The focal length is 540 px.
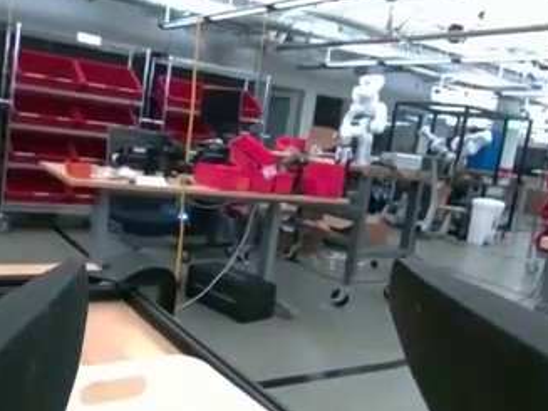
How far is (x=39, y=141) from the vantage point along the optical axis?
3794mm

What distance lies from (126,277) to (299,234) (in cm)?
392.4

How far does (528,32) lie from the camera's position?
538.6cm

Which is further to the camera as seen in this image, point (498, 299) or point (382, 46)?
point (382, 46)

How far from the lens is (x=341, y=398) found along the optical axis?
246.2cm

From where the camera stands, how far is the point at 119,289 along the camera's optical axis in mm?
762

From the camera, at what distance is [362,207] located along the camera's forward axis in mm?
3641

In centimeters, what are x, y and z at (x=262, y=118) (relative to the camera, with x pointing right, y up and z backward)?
(-13.0, 82.6, -517.9)

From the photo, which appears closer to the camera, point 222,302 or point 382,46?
point 222,302

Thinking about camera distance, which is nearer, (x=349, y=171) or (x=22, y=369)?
(x=22, y=369)

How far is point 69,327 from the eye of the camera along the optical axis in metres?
0.089

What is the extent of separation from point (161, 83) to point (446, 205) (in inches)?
113.28

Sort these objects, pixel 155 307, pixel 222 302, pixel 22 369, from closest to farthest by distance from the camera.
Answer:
pixel 22 369 < pixel 155 307 < pixel 222 302

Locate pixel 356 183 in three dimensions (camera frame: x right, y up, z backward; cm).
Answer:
(50.2, 14.1, -359.1)

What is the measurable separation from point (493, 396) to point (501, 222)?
6.048 metres

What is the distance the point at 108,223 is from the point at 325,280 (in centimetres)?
192.2

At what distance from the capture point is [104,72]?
412.0cm

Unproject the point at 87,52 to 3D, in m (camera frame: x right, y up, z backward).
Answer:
(-1.517, 1.245, -4.214)

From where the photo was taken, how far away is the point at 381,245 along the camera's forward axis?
4.324m

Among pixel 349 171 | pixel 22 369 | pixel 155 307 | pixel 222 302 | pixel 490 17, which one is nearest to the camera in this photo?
pixel 22 369

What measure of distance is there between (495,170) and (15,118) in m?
4.392

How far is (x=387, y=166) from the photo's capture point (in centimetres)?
375.0

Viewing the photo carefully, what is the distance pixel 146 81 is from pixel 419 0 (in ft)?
9.398
